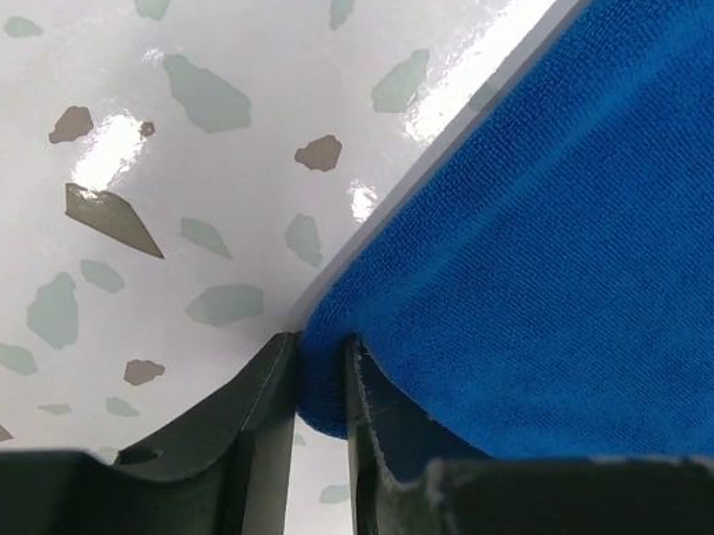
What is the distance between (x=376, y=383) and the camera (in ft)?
0.34

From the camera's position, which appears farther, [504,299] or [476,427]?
[476,427]

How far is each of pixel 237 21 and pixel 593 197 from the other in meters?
0.10

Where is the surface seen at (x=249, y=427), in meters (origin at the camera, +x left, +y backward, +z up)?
(0.017, -0.084, -0.025)

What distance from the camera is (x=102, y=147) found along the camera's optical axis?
0.395ft

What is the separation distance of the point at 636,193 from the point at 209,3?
0.11 meters

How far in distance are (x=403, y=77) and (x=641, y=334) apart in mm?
107

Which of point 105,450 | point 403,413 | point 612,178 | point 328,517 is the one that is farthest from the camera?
point 328,517

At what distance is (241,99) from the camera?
4.74 inches

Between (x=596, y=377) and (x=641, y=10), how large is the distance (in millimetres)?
105

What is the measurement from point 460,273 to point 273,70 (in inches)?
2.76

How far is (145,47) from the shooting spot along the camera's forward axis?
113mm

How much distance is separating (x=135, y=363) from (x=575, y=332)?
4.98 inches

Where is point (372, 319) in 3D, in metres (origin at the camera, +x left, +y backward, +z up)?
(-0.004, -0.146, -0.014)

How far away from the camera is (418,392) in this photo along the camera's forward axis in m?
0.16

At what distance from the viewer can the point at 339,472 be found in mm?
178

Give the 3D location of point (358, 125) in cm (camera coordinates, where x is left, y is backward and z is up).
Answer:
(0.0, -12.7, 3.4)

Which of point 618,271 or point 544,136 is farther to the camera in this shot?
point 618,271

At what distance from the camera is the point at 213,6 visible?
11.1 centimetres

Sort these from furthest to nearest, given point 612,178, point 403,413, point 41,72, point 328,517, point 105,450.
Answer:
1. point 328,517
2. point 105,450
3. point 612,178
4. point 41,72
5. point 403,413

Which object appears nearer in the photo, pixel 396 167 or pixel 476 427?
pixel 396 167

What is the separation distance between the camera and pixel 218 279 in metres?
0.14

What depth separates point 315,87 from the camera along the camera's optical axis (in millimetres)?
122
